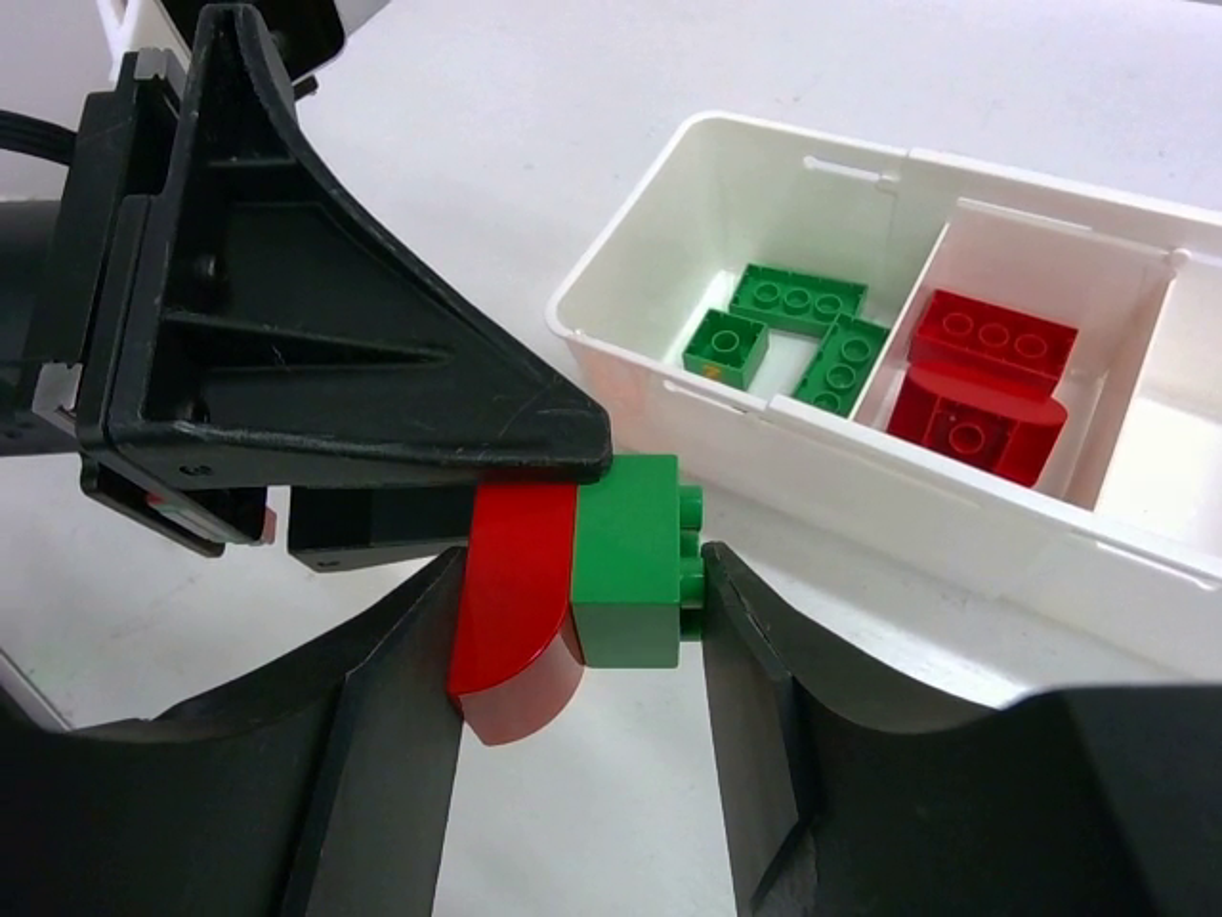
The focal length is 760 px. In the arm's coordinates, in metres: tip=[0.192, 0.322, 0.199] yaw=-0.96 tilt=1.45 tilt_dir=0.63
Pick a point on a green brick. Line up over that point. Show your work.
Green brick: pixel (631, 564)
Going straight down, the gripper lands at: (588, 561)
Offset right in the image ≈ 0.011 m
Offset up in the image ≈ -0.009 m
Image right, in the arm's axes = (cos(yaw), sin(yaw)) = (cos(-0.96), sin(-0.96)) = (0.574, -0.819)
Image up, in the arm's axes = (-sin(yaw), cos(yaw)) = (0.819, 0.574)
Move = offset right · image right + offset up · image up = 0.011 · (0.574, -0.819) + (-0.009) · (0.819, 0.574) = (-0.001, -0.014) m
Target = tip + move = (0.192, 0.322) + (-0.001, -0.014) = (0.191, 0.308) m
Distance to move = √((-0.001)² + (-0.014)²) = 0.014 m
Lined up already (within 0.02 m)? 0.014 < 0.02, so yes
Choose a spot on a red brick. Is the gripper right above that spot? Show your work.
Red brick: pixel (516, 614)
Going straight down, the gripper lands at: (588, 561)
Offset right in the image ≈ -0.009 m
Offset up in the image ≈ -0.017 m
Image right, in the arm's axes = (cos(yaw), sin(yaw)) = (cos(-0.96), sin(-0.96)) = (0.574, -0.819)
Image up, in the arm's axes = (-sin(yaw), cos(yaw)) = (0.819, 0.574)
Move = offset right · image right + offset up · image up = -0.009 · (0.574, -0.819) + (-0.017) · (0.819, 0.574) = (-0.019, -0.002) m
Target = tip + move = (0.192, 0.322) + (-0.019, -0.002) = (0.173, 0.320) m
Distance to move = √((-0.019)² + (-0.002)²) = 0.019 m
Lined up (within 0.02 m)? 0.019 < 0.02, so yes
